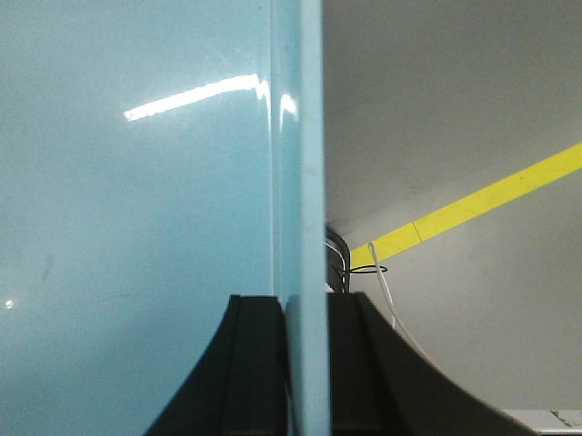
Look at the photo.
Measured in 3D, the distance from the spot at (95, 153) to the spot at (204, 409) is 6 in.
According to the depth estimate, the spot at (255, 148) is 8 in from the camera.
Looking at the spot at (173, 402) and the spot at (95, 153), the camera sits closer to the spot at (173, 402).
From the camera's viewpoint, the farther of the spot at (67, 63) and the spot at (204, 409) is the spot at (67, 63).
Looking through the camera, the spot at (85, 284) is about 7 in away.
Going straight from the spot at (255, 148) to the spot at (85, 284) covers 4 in.
